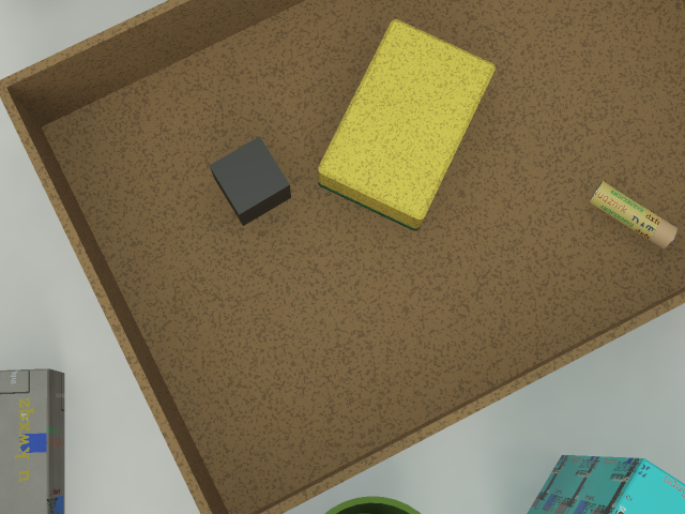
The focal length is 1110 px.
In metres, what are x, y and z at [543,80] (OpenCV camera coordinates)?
(0.117, -0.103, 0.647)

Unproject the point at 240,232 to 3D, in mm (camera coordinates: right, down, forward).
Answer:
(-58, -14, 628)

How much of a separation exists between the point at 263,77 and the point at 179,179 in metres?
0.077

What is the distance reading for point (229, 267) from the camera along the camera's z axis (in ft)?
2.051

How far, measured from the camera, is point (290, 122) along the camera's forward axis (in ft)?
2.099

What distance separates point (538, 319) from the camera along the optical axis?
2.046 feet

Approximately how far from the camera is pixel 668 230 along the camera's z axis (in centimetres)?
61.9

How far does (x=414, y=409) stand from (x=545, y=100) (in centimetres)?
19.5

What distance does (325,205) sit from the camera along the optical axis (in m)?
0.632

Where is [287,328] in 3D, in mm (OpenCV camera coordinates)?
(-31, 40, 620)

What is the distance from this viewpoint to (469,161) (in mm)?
638

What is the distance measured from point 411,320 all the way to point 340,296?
42 millimetres

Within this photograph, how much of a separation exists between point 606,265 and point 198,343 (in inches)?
9.24

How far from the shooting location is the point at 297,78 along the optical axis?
644 millimetres

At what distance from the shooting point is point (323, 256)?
2.058 feet

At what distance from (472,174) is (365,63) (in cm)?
9.0

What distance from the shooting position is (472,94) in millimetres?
609

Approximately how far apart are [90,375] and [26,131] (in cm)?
14.2
